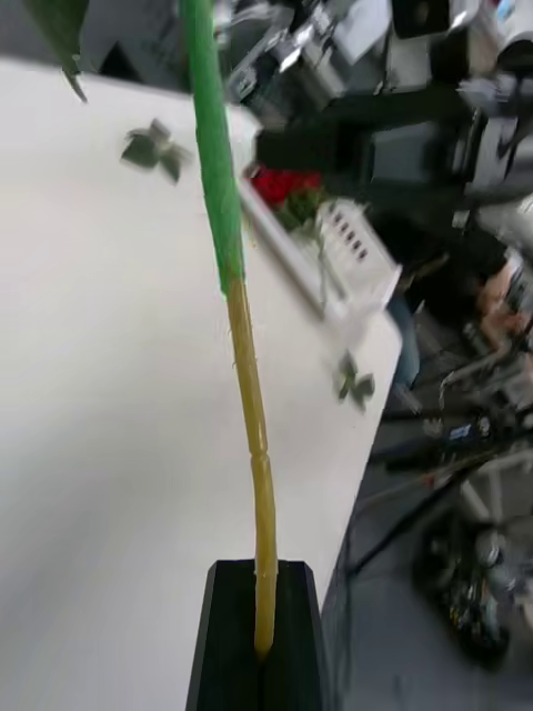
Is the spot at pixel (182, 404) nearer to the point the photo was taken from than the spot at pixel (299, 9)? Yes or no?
yes

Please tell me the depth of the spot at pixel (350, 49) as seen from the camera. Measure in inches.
About 104.6 inches.

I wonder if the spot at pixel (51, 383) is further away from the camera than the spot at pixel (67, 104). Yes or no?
no

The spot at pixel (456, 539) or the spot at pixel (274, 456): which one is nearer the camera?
Closer: the spot at pixel (274, 456)

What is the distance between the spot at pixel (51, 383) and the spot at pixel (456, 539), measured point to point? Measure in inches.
About 96.5 inches.

